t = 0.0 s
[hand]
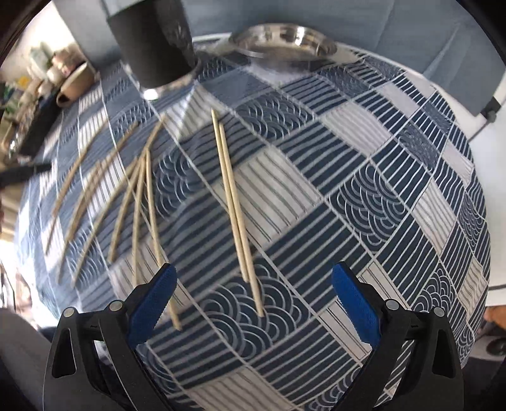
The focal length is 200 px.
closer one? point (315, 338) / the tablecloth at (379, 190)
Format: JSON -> {"result": "point (315, 338)"}
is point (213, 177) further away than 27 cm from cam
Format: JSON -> {"result": false}
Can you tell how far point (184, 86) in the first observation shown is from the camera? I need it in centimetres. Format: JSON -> {"result_cm": 23.9}
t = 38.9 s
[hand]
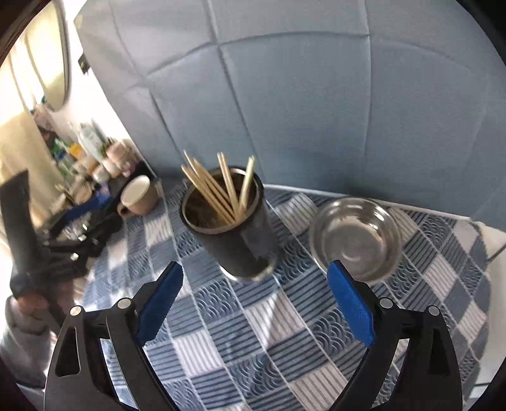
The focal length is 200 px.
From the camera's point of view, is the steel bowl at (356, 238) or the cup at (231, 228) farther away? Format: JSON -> {"result": "steel bowl"}
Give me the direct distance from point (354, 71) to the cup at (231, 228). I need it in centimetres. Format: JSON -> {"result_cm": 24.7}
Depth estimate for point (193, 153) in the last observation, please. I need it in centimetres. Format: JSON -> {"result_cm": 42.6}
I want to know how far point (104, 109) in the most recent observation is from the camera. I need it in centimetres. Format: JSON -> {"result_cm": 38.9}
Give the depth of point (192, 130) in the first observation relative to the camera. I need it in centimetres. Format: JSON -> {"result_cm": 21.0}
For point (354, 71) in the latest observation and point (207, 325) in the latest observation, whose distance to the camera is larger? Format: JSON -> {"result": "point (207, 325) in the latest observation"}
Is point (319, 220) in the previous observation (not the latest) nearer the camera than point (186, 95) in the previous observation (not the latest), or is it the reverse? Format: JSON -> {"result": "point (319, 220) in the previous observation (not the latest)"}
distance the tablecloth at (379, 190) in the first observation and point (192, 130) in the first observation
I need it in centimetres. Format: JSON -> {"result_cm": 22.3}
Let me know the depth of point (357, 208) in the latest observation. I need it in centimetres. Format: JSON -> {"result_cm": 32.2}
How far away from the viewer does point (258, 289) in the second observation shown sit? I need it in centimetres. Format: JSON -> {"result_cm": 30.7}
